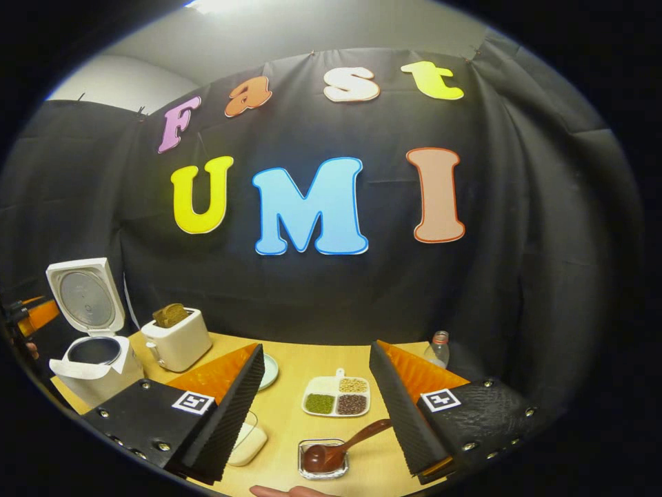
Query: In this image, is point (140, 242) over 200 cm away from the camera?
Result: no
Query: In this image, is point (221, 293) over 100 cm away from the camera?
Result: no
Query: In this image, is point (272, 197) over 45 cm away from the camera?
Result: yes
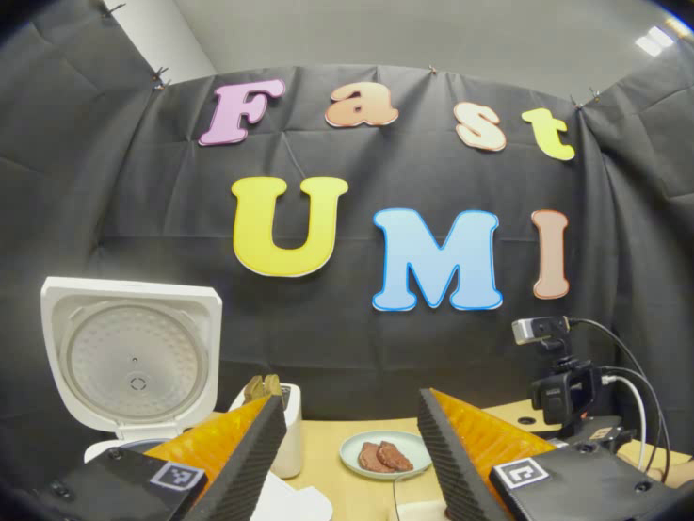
Query: In this image, is point (462, 437) over 4 cm away from the camera?
Result: yes
Query: In this image, is point (450, 388) over 38 cm away from the camera?
Result: yes
Query: In this image, is point (302, 345) over 130 cm away from the camera?
Result: no
